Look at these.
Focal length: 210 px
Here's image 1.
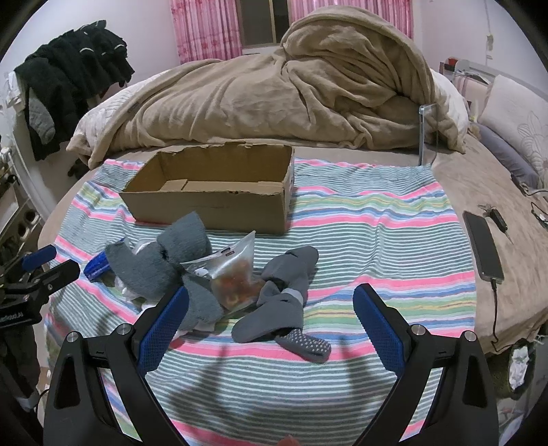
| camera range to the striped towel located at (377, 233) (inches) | 9.8 |
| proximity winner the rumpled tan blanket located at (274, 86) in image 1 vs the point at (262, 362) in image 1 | point at (262, 362) in image 1 |
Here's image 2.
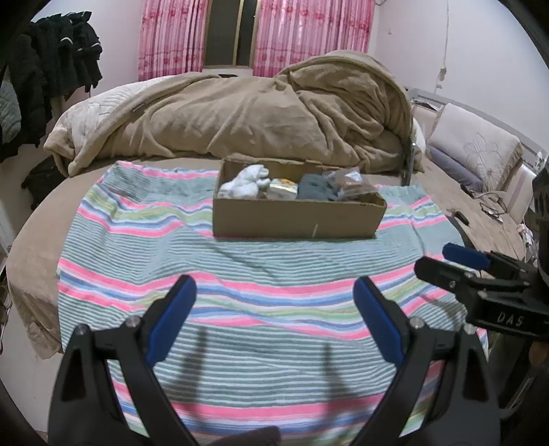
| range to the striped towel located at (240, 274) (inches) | 9.5 |
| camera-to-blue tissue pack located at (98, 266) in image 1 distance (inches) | 7.8 |
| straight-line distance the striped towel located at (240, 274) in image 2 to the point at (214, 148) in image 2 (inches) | 16.2 |
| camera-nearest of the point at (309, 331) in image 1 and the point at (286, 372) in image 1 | point at (286, 372) in image 1 |
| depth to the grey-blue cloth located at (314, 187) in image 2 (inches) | 12.5 |
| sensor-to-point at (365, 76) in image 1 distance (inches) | 15.1 |
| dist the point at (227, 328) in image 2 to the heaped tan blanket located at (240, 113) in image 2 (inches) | 20.5 |
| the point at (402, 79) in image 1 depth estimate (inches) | 14.4 |
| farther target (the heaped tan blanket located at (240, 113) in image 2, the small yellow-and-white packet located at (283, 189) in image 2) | heaped tan blanket |
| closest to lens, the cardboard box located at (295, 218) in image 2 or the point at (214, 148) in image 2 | cardboard box located at (295, 218) in image 2 |
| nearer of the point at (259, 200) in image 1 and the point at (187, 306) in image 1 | point at (187, 306) in image 1 |
